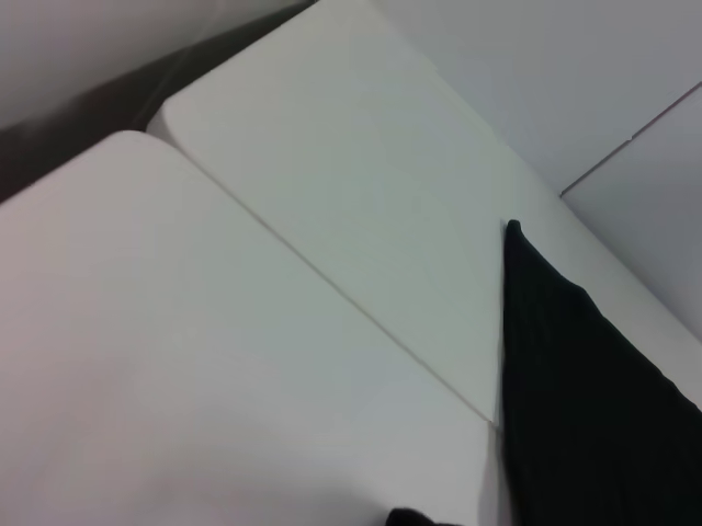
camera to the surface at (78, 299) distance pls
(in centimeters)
23.9 centimeters or so.

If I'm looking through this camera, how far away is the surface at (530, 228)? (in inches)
It's roughly 28.1 inches from the lens.

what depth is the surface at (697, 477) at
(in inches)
About 22.5 inches.

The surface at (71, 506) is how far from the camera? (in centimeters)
I'd say 19.2 centimeters.

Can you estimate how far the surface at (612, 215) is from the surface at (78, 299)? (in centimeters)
The distance is about 82.2 centimeters.

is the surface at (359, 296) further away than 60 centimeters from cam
No.

